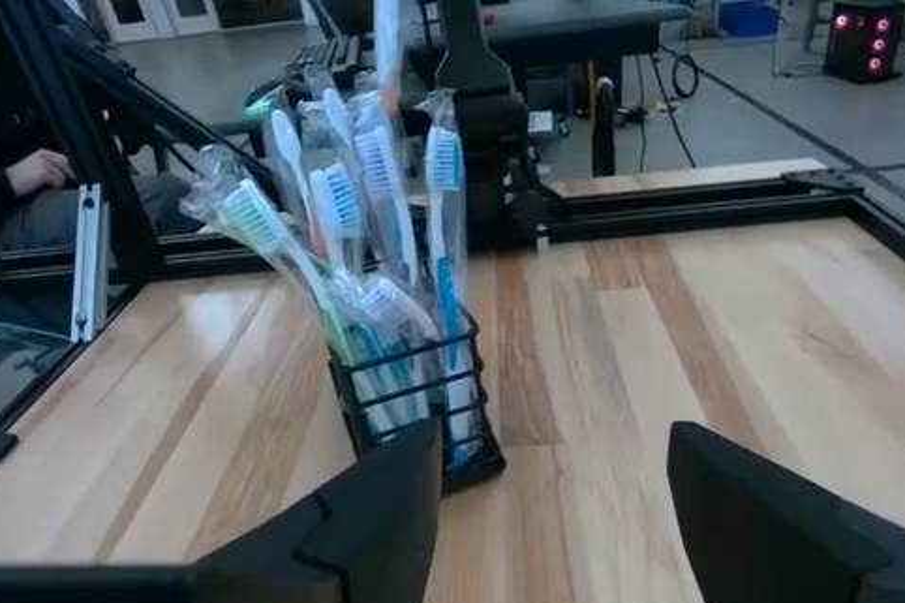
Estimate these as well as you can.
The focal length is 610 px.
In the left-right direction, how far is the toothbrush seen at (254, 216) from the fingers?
Left: 11.4 centimetres

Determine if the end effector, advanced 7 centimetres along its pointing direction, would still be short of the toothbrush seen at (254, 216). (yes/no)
Yes

